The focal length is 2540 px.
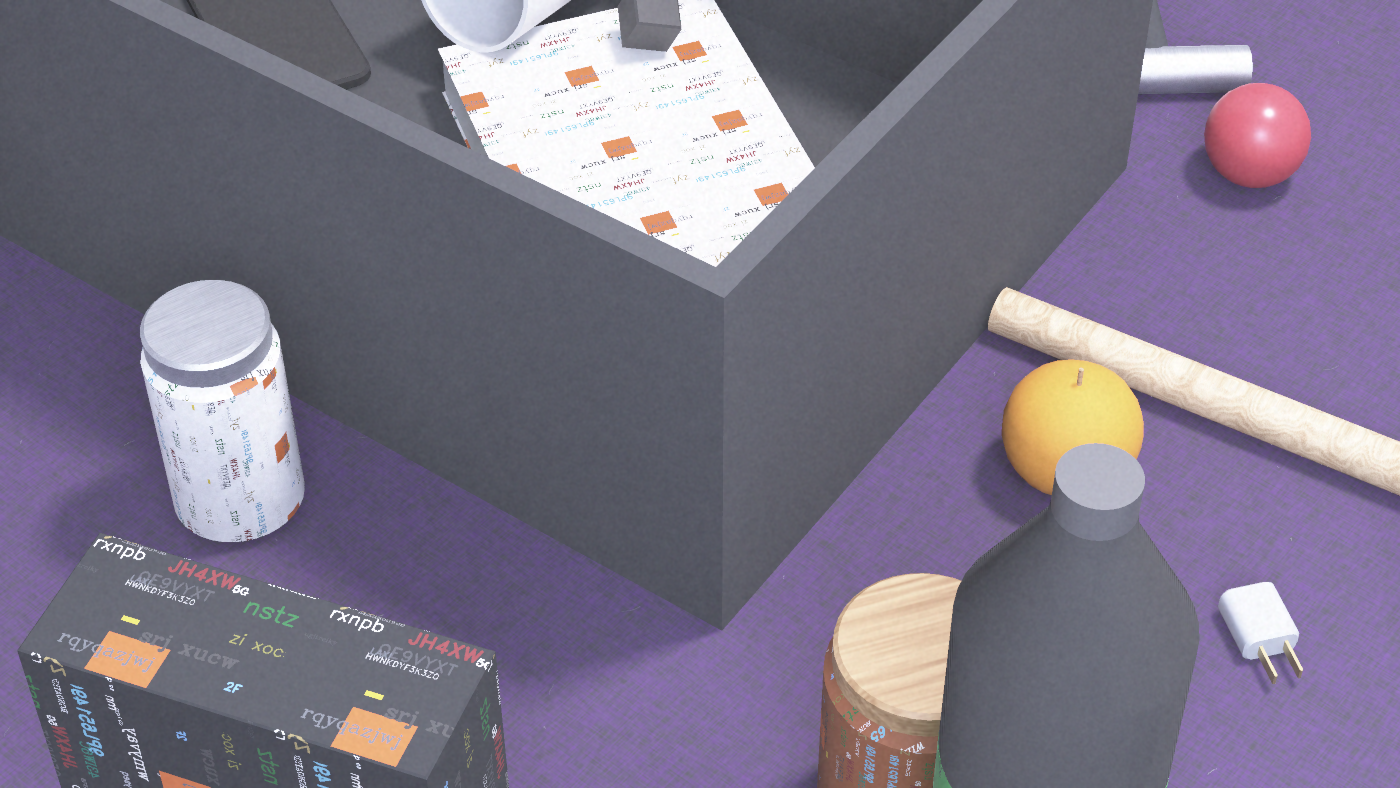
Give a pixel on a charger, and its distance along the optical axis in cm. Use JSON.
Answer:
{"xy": [1260, 625], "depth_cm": 118.3}

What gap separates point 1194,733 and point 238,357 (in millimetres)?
468

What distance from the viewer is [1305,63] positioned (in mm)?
1491

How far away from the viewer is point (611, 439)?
115.7 centimetres

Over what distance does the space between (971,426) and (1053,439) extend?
8.2 cm

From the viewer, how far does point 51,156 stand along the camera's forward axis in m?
1.303

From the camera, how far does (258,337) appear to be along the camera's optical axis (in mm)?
1162

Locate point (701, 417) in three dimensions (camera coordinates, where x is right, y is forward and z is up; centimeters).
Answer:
(0.1, 110.4, -1.0)

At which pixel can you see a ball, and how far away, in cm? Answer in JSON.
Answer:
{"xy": [1257, 135], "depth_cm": 137.5}

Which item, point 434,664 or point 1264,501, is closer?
point 434,664

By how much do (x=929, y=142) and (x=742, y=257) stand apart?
0.146 meters

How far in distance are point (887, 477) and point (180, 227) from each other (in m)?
0.374

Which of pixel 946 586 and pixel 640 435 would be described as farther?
pixel 640 435

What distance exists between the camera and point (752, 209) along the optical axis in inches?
53.22

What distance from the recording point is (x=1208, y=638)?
3.932 feet

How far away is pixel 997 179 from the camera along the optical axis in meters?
1.257

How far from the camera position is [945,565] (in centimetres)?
122.9

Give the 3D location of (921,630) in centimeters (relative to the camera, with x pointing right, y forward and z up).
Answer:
(9.1, 104.5, -9.7)

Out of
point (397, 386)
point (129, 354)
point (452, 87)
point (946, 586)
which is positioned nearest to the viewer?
point (946, 586)
